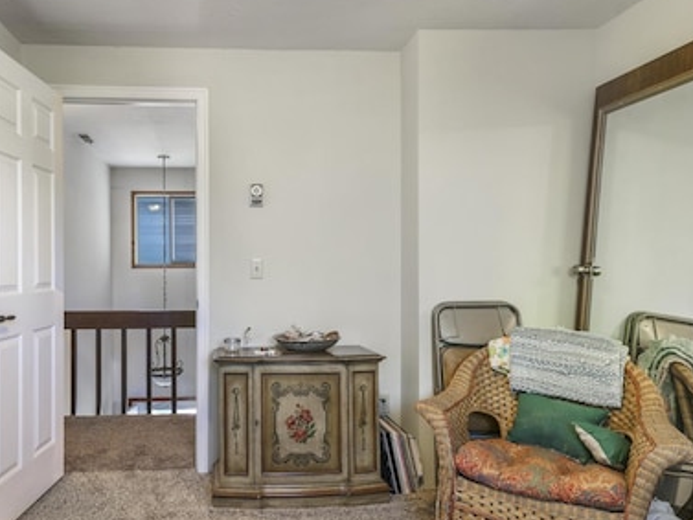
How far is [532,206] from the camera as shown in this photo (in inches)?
112

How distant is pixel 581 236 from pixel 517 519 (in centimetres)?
161

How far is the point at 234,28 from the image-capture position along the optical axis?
250 centimetres

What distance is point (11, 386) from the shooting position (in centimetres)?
191

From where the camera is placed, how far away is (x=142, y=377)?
19.1 ft

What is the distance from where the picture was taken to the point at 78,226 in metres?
4.56

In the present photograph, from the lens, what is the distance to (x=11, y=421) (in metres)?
1.91

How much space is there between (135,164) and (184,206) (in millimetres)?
793

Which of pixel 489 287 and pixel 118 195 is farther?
pixel 118 195

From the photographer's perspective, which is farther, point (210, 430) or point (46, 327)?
point (210, 430)

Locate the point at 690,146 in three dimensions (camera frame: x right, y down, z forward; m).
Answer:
(1.40, -0.47, 2.33)

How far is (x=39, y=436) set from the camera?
2154mm

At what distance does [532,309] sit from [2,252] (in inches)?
106

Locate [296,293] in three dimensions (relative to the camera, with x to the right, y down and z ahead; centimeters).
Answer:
(-32, 20, 283)

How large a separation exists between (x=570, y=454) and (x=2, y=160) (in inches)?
106

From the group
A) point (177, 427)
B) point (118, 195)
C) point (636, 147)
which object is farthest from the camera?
point (118, 195)

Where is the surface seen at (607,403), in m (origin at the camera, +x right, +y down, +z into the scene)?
(1.02, 0.59, 2.15)

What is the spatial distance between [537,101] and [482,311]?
119cm

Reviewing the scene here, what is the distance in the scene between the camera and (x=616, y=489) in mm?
1775

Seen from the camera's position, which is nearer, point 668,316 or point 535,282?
point 668,316

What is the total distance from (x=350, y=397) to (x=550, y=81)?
2.03m

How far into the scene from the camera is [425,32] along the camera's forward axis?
2733 mm

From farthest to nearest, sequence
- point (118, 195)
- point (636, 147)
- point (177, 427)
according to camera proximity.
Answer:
point (118, 195) > point (177, 427) > point (636, 147)
